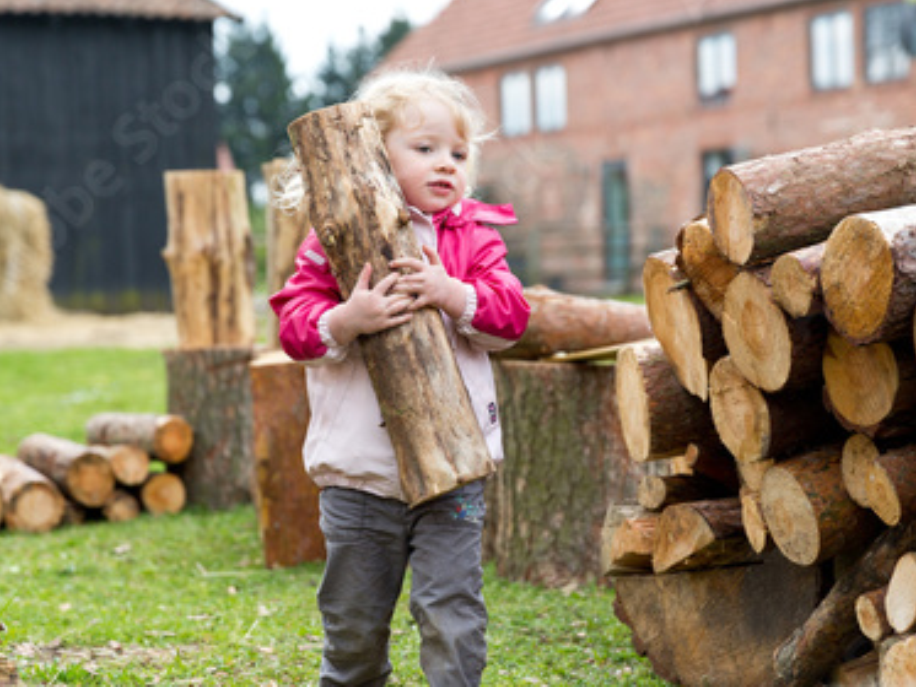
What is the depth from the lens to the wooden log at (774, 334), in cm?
355.9
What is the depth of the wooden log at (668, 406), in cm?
411.3
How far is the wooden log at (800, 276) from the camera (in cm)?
340.4
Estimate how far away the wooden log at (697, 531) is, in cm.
400.8
